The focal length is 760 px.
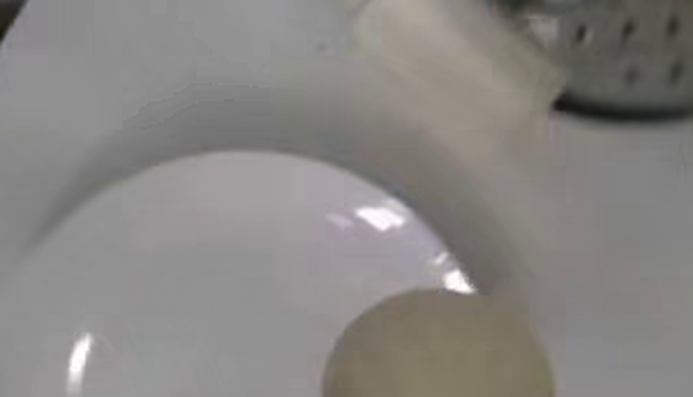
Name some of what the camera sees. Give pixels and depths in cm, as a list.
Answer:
- plate (118, 333): 48.0 cm

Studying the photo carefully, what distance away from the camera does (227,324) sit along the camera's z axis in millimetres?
490

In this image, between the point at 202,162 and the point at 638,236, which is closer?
the point at 202,162

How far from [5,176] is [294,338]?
199 mm

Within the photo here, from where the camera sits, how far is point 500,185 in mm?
517

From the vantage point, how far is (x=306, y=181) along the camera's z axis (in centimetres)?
47.8

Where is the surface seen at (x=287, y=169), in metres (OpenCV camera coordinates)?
(-0.035, -0.017, 0.474)

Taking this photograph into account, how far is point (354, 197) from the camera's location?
482mm

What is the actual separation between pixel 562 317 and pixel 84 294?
314mm

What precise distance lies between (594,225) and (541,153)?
0.210 ft

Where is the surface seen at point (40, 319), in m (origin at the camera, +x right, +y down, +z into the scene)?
(-0.180, 0.073, 0.464)

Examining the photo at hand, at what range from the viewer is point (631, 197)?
1.731ft

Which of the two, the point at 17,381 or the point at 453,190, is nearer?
the point at 17,381

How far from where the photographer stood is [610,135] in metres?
0.527

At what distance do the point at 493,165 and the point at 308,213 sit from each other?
131mm

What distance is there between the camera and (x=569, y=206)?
52.2 centimetres

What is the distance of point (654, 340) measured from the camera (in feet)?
1.733
